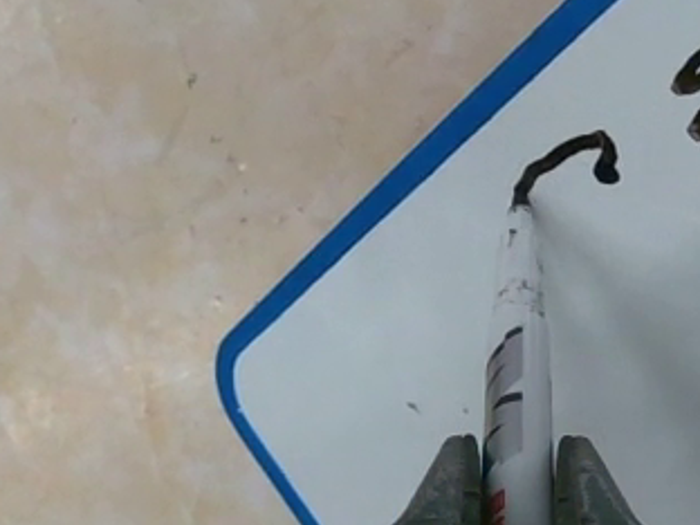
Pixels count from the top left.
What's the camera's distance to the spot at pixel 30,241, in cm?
30.8cm
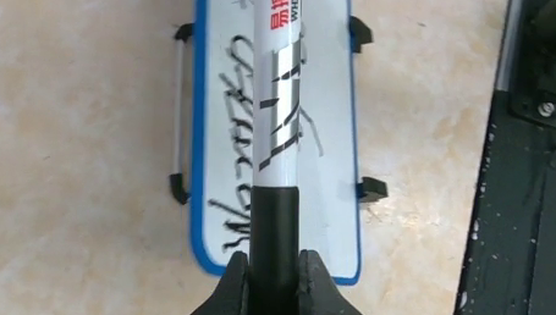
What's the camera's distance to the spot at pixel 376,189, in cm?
42.7cm
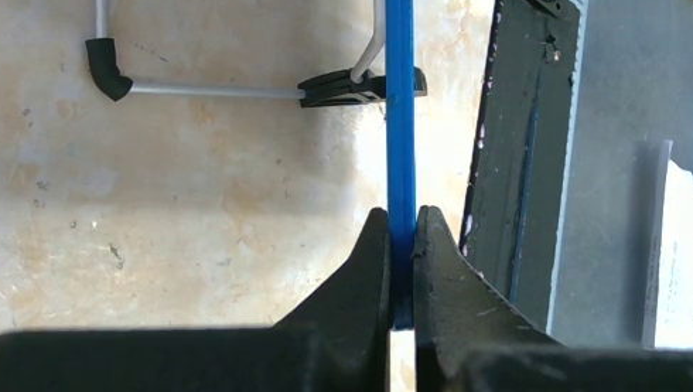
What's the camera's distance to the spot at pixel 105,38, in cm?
25.3cm
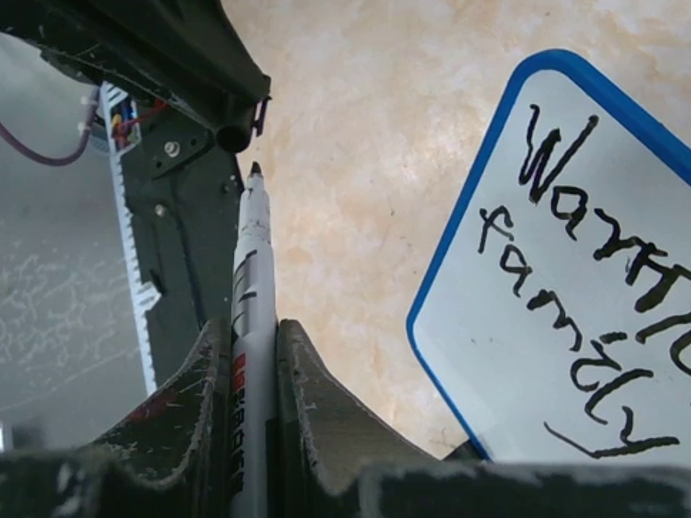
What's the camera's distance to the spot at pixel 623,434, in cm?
23.8cm
